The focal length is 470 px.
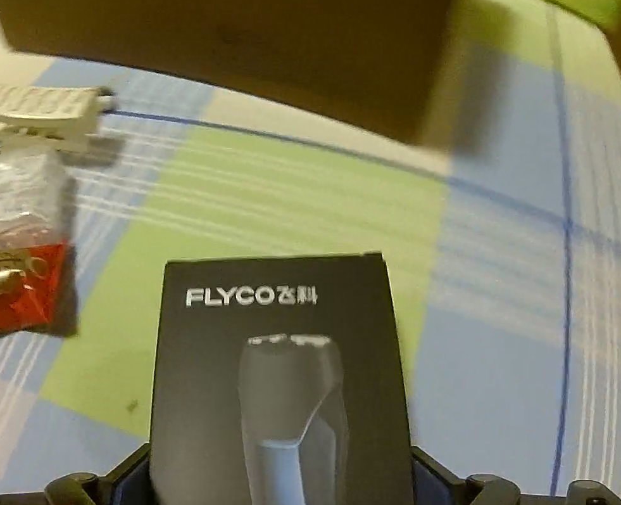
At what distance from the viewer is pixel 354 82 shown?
24.3cm

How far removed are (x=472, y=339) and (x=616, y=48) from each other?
598mm

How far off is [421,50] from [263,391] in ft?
0.575

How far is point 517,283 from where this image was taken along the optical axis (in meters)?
0.219

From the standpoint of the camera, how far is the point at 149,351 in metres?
0.186

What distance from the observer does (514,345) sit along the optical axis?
20.0 centimetres

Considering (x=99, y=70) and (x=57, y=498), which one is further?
(x=99, y=70)

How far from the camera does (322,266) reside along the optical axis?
143mm

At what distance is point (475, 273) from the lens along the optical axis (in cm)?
22.0

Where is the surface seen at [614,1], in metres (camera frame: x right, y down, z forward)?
(0.318, -0.283, 0.374)

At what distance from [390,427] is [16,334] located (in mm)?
170

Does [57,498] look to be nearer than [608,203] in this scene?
Yes

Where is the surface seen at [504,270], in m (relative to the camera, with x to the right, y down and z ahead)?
(0.096, 0.006, 0.222)

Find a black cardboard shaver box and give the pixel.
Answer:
(279, 409)

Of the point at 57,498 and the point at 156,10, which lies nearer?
the point at 57,498

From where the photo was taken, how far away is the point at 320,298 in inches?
5.37

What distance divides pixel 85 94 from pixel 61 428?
0.562 ft

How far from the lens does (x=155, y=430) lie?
11.2 cm
